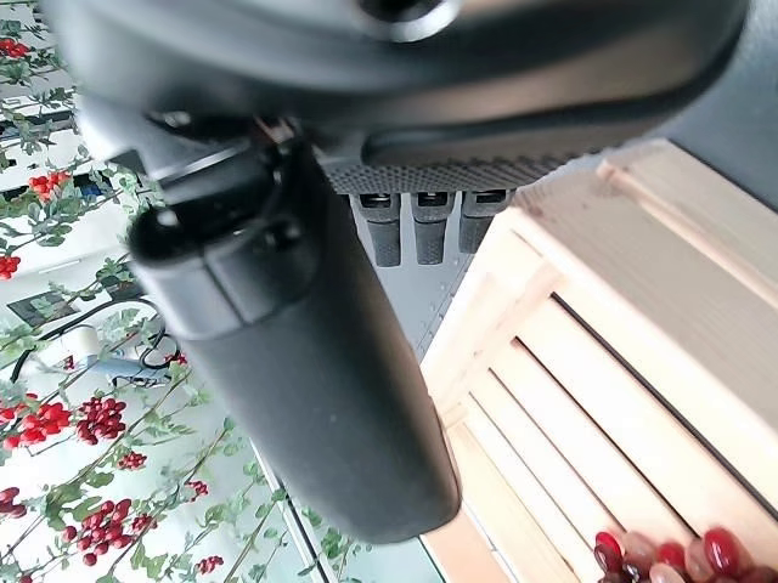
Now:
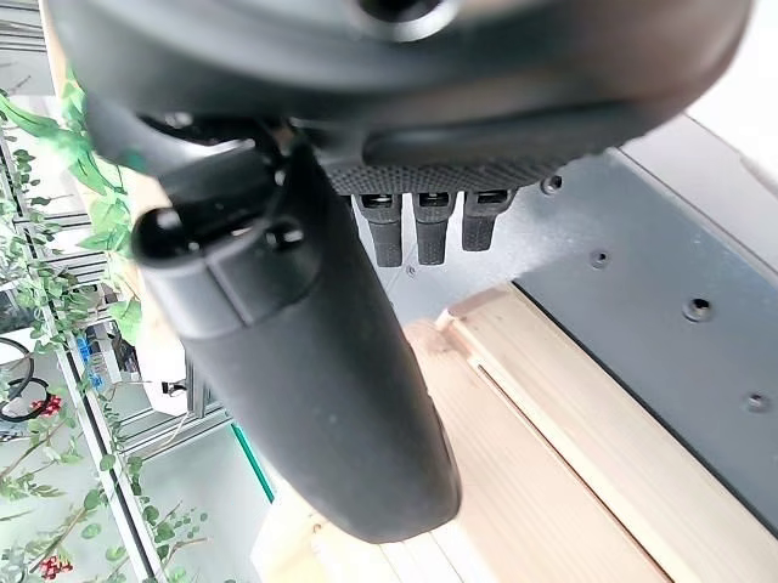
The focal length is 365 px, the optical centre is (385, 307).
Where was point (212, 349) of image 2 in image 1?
on the gripper
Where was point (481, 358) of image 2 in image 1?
[646, 207]
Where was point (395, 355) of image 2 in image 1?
on the gripper
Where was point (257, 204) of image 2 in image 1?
on the gripper
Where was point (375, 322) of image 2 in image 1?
on the gripper
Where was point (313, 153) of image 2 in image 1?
on the gripper
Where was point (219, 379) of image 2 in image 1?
on the gripper
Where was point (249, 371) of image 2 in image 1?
on the gripper
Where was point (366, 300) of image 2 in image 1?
on the gripper
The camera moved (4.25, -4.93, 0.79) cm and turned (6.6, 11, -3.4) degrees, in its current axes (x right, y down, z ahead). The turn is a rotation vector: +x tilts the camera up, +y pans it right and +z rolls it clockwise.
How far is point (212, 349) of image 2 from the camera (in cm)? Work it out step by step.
Match in image 1: it moves with the camera, so can't triangulate
Estimated depth ≈ 5.9 cm
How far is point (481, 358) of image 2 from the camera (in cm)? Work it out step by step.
Match in image 1: (646, 207)
Lens distortion: small
Without the rotation = (646, 207) rotated by (-6.6, -11, 3.4) degrees = (551, 271)
Parallax in y = 271 − 358 = -87 px
Pixels from centre = 271 − 307 = -36 px
Depth = (focal length × move down − pixels from centre × move ahead) / parallax = (365 × (-4.93) − (-36) × 0.79) / (-87) = (-1799.45 − (-28.44)) / (-87) = -1771.01 / (-87) = 20.4 cm
